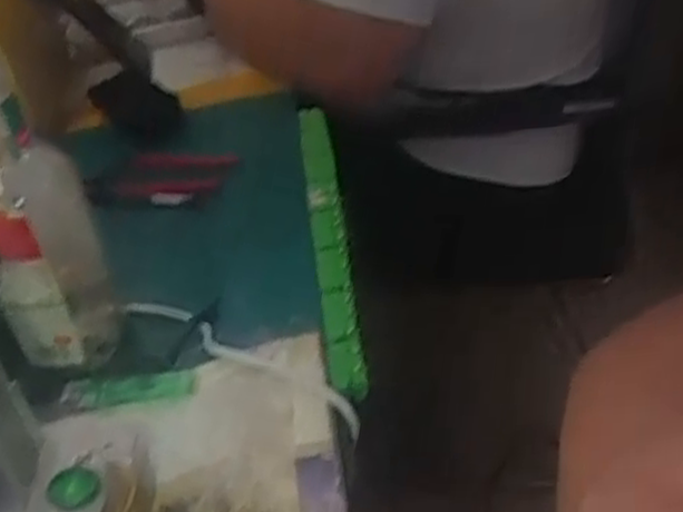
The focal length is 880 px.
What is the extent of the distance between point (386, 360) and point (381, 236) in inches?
9.47

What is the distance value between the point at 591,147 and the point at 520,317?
0.997 feet

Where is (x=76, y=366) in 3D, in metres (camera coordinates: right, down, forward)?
(-0.160, 0.067, 0.533)

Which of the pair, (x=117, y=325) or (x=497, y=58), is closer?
(x=117, y=325)

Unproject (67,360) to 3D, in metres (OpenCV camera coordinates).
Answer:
(-0.165, 0.063, 0.531)

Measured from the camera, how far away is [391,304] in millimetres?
1186

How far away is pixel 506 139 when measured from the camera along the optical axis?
0.988 m

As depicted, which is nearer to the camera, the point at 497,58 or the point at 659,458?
the point at 659,458

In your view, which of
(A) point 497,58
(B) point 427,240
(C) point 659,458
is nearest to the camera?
(C) point 659,458

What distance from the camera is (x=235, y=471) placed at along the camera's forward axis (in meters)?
0.449

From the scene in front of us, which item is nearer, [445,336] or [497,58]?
[497,58]

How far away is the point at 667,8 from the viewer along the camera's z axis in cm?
91.2

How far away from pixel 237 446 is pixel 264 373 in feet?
0.164

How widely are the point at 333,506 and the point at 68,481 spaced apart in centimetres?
12.6

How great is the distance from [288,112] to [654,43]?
0.436 meters

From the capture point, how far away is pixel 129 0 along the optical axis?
3.236 feet

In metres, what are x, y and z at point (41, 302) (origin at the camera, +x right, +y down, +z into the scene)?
(-0.172, 0.027, 0.505)

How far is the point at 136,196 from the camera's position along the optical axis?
681mm

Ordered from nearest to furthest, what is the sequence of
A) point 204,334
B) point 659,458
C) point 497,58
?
point 659,458
point 204,334
point 497,58

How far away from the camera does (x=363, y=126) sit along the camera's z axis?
943 mm

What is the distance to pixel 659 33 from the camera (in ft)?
3.066

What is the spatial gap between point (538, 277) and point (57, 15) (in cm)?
68.6

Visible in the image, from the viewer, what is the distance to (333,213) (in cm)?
61.2
